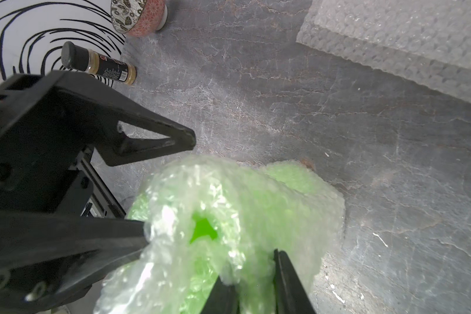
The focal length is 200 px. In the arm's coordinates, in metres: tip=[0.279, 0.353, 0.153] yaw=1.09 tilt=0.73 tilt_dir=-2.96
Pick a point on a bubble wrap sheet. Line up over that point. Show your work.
Bubble wrap sheet: pixel (450, 31)
Where the gripper would land: (319, 209)
Gap right in the picture ≈ 0.115 m
Gap up in the picture ≈ 0.153 m
Picture right, in the arm's axes = (cos(yaw), sin(yaw)) = (cos(1.09), sin(1.09)) = (0.462, 0.887)
Picture up, in the arm's axes = (-sin(yaw), cos(yaw)) = (-0.887, 0.462)
Move = gap right × picture right + gap up × picture up = 0.115 × (0.462, 0.887) + 0.153 × (-0.887, 0.462) = (-0.083, 0.173) m
Goal = tip + move = (0.279, 0.353) + (-0.083, 0.173) = (0.196, 0.526) m
Length of the move = √((-0.083)² + 0.173²) = 0.192 m
Lined up before moving (within 0.02 m)? 0.192 ≥ 0.02, so no
